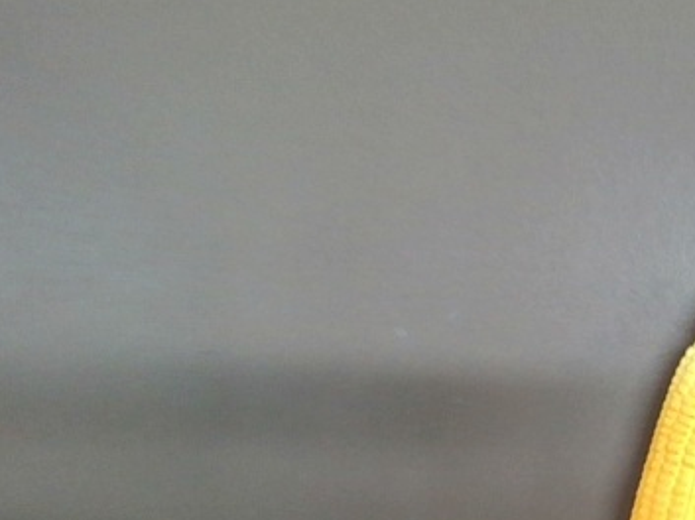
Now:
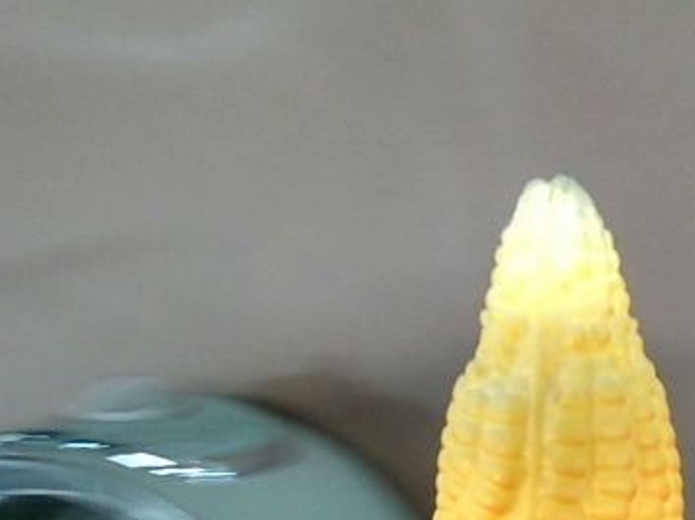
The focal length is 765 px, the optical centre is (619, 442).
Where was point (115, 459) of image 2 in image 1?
out of view
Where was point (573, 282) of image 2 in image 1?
moved
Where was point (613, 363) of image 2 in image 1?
moved
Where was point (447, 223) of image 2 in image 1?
out of view
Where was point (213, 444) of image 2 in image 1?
out of view
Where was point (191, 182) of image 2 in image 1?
out of view
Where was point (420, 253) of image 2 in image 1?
out of view
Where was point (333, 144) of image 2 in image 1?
out of view
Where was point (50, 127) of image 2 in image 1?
out of view
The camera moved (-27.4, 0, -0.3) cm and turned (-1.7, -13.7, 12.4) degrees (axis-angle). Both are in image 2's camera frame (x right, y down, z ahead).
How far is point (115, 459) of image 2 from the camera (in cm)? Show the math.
Same point in image 1: out of view, so can't triangulate
Depth ≈ 27.9 cm
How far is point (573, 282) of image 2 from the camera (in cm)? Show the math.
Same point in image 1: it moved, so can't triangulate
Depth ≈ 11.4 cm
